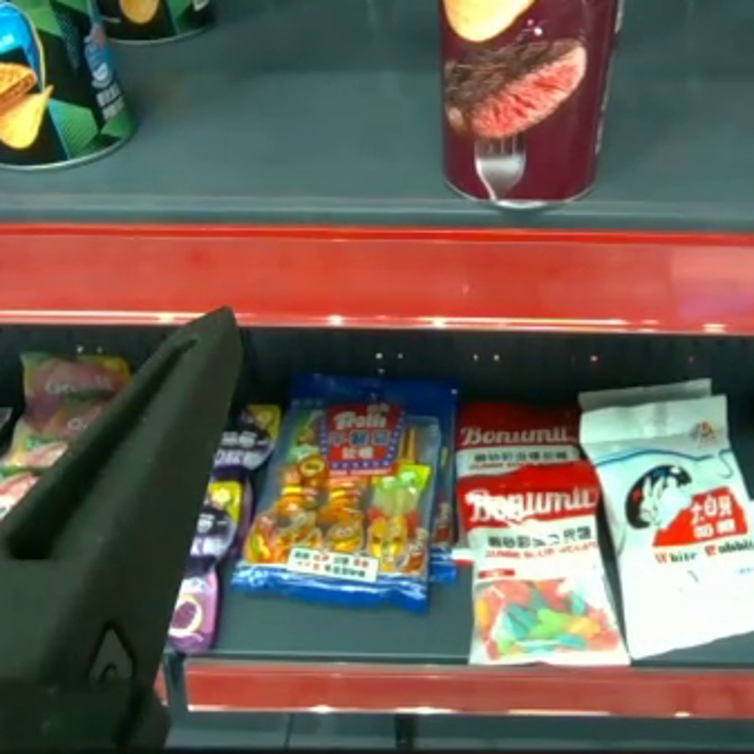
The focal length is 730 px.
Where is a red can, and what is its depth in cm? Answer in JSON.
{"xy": [531, 7], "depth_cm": 23.4}
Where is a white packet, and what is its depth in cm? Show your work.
Position in the image: (701, 594)
Opposite edges: (655, 403), (712, 638)
Size in pixels = sqrt((712 - 655)**2 + (638 - 403)**2) = 242 px
Actual size ~ 21.0 cm
Depth = focal length * actual size / size in pixels = 730 * 21.0 / 242 = 63.3 cm
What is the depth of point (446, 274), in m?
0.28
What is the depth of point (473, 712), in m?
0.59
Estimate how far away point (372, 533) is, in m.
0.62
